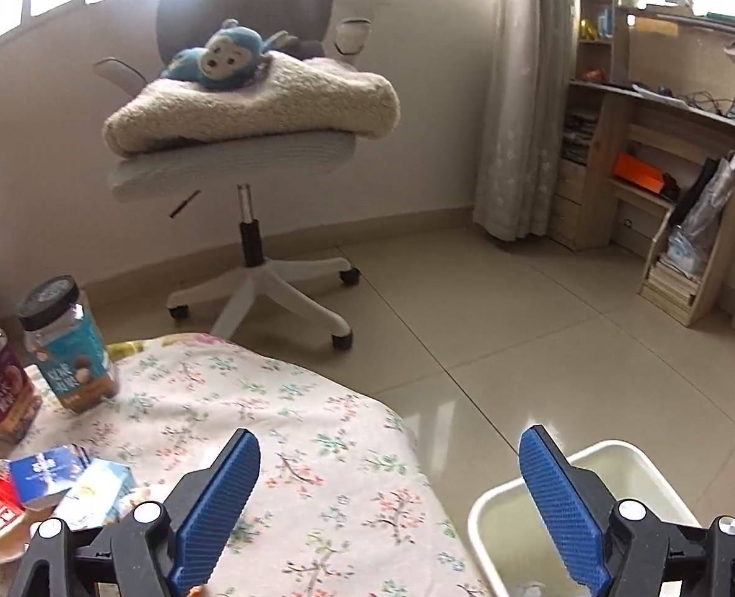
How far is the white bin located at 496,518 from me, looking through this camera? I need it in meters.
0.301 m or so.

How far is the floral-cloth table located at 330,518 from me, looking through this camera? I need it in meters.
0.291 m or so.

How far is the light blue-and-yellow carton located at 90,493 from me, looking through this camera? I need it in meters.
0.253 m or so.

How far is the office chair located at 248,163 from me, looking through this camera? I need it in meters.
0.602 m or so.

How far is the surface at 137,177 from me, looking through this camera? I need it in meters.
0.551 m or so.

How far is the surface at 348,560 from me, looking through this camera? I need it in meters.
0.256 m or so.

